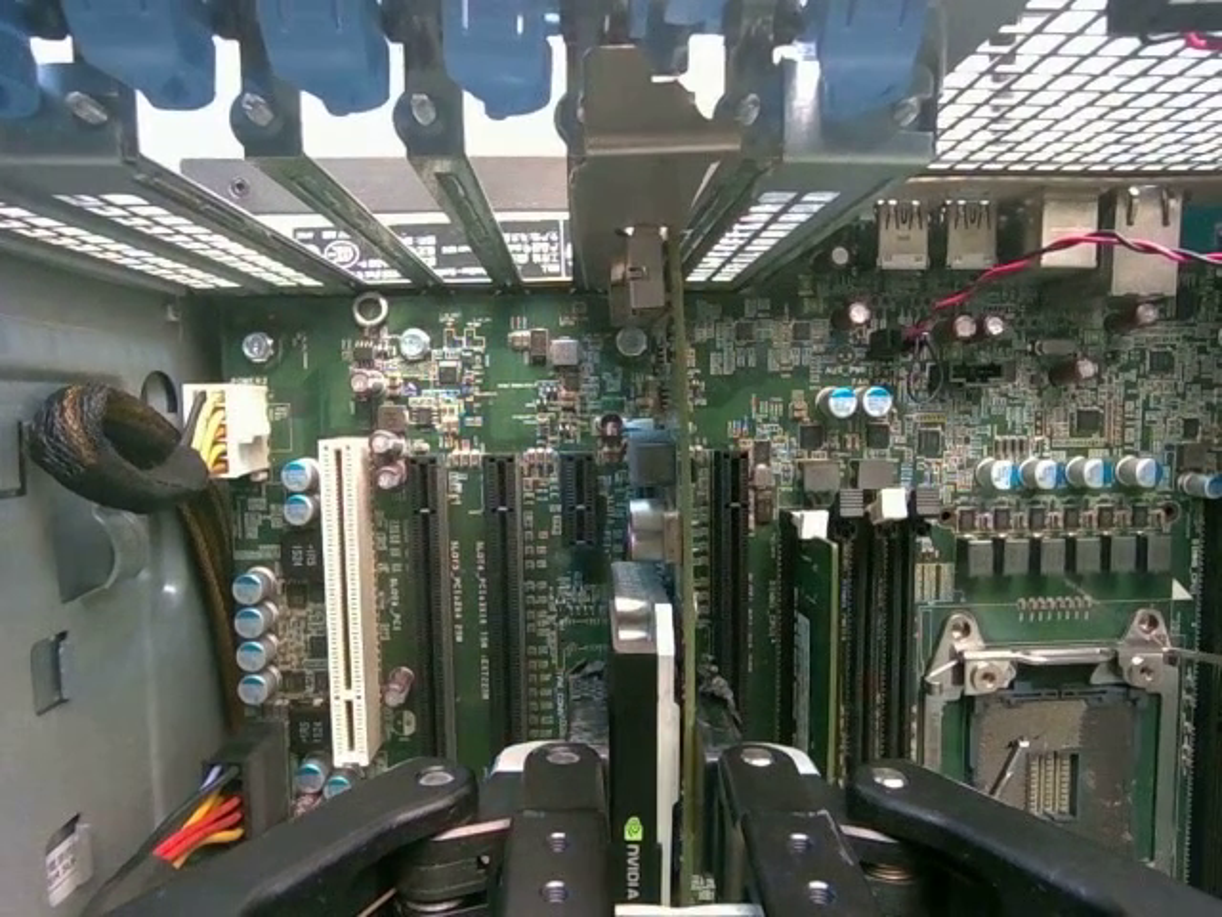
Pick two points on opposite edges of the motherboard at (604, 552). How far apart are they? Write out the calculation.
Physical size ≈ 27.3 cm
Edge pixels: (237, 540), (1201, 573)
Apparent size = sqrt((1201 - 237)^2 + (573 - 540)^2) = 965 px
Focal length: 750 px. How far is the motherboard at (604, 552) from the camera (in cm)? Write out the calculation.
Depth = focal length * physical size / apparent size = 750 * 27.3 / 965 = 21.2 cm
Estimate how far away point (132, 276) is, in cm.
16.4
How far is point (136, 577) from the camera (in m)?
0.175
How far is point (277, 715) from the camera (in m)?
0.205
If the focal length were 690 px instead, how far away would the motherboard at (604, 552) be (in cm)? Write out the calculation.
Depth = focal length * physical size / apparent size = 690 * 27.3 / 965 = 19.5 cm
